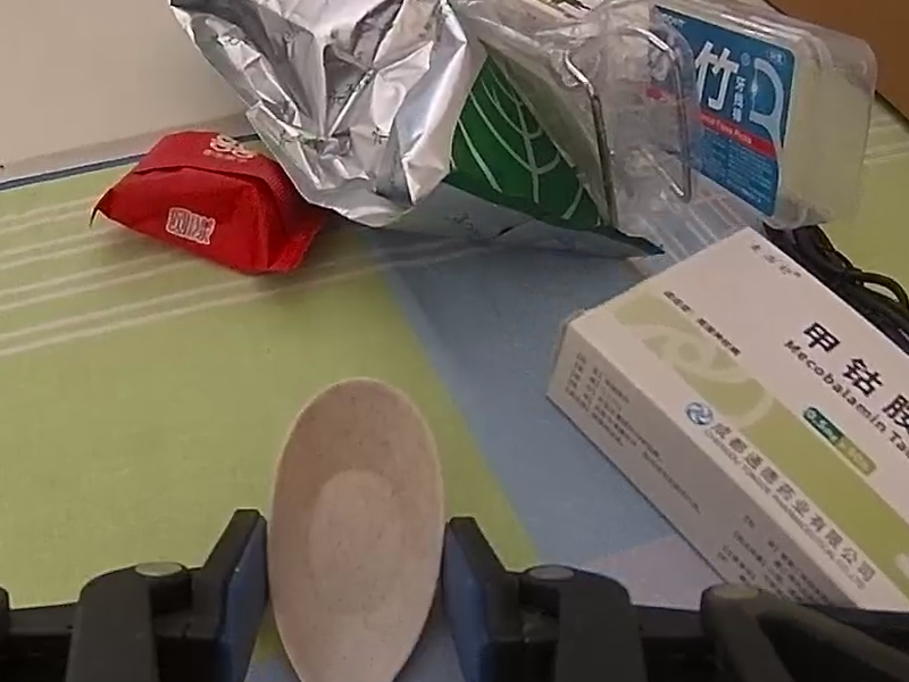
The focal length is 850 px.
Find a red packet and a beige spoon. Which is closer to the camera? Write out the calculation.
Red packet: pixel (201, 193), depth ≈ 22.5 cm
Beige spoon: pixel (359, 487), depth ≈ 15.9 cm
Comparison: 15.9 < 22.5
Closer: beige spoon
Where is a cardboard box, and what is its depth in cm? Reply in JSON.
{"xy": [794, 446], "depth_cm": 16.0}
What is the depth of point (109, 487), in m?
0.182
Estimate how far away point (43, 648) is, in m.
0.091
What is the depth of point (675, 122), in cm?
21.5
